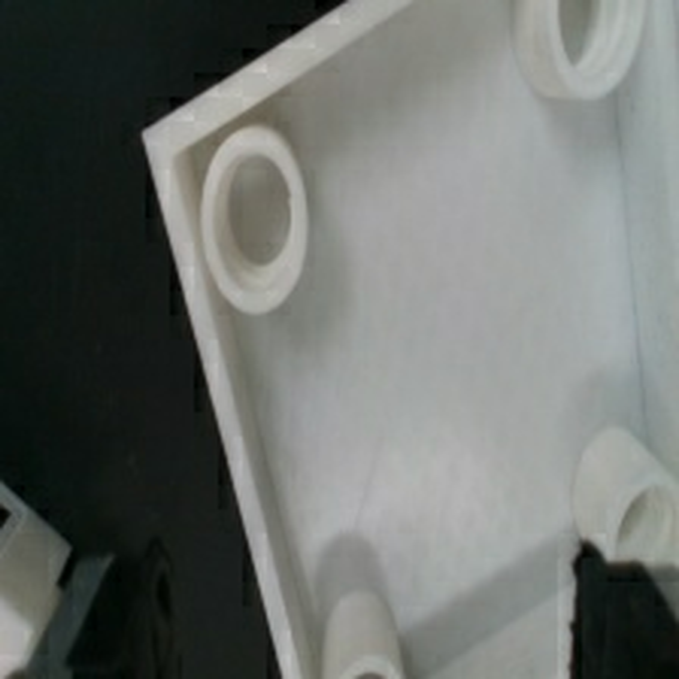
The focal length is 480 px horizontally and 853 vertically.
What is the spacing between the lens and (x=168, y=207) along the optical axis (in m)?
0.14

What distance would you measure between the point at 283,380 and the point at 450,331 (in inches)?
2.59

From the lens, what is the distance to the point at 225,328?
166mm

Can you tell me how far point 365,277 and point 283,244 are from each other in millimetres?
31

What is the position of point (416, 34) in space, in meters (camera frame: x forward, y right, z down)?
(0.169, 0.026, -0.059)

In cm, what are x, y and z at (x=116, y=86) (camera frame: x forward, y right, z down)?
(16.6, -7.9, -4.8)

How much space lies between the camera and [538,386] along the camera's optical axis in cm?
19.5

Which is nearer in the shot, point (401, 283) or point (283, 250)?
point (283, 250)

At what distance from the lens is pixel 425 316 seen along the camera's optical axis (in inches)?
7.29

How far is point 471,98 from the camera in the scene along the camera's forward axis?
174mm

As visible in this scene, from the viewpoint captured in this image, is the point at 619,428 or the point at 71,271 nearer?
the point at 71,271

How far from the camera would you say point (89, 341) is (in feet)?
0.59

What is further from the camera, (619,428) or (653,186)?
(619,428)

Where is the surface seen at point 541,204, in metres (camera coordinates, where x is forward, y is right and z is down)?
(0.183, 0.075, -0.028)

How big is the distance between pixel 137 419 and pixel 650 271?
0.20 metres

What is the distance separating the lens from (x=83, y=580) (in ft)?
0.24

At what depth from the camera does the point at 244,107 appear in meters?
0.14

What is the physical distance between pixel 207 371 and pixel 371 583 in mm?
90

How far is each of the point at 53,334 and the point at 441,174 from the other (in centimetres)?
14.7

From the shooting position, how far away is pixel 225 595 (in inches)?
7.89

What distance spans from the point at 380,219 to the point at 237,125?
0.05 meters
